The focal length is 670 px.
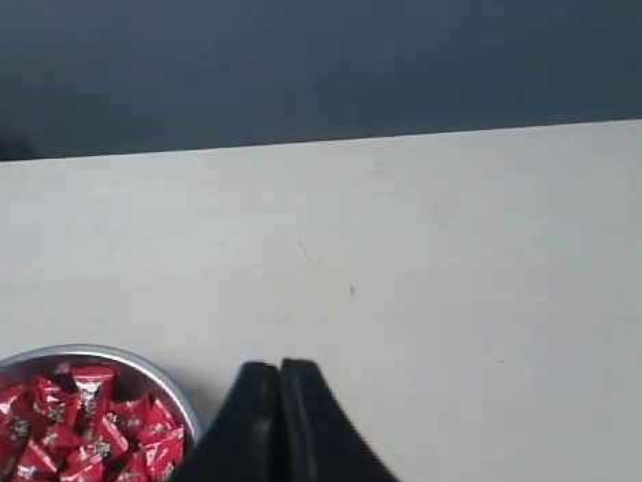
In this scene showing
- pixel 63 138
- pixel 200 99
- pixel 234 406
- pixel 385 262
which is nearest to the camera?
pixel 234 406

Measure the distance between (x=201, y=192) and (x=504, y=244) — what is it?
0.269 m

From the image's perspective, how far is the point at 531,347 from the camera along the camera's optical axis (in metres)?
0.469

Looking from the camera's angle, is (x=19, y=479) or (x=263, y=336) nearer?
(x=19, y=479)

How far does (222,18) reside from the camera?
31.00 inches

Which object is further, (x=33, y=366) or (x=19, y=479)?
(x=33, y=366)

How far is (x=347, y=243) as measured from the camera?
1.810ft

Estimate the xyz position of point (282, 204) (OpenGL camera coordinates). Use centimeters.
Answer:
(-3.4, 3.2, -59.2)

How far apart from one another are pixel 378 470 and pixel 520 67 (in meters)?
0.837

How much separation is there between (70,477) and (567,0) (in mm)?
704

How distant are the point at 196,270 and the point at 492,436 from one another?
0.853 feet

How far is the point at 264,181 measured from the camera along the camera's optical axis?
616 millimetres

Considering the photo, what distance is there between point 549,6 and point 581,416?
0.526m

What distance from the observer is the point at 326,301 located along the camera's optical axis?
0.513 metres

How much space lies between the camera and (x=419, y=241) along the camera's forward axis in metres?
0.544

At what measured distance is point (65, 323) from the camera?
52.9cm

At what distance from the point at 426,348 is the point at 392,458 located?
0.084m

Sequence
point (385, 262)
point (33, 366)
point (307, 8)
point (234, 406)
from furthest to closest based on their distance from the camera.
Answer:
point (307, 8), point (385, 262), point (33, 366), point (234, 406)

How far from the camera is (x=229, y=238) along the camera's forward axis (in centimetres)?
57.1

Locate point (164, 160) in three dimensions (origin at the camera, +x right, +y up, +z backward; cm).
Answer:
(-15.3, 7.9, -65.3)

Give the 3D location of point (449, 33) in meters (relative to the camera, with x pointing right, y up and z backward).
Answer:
(0.152, 0.246, -0.807)

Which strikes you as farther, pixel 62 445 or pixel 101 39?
pixel 101 39

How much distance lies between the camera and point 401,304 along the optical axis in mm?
504
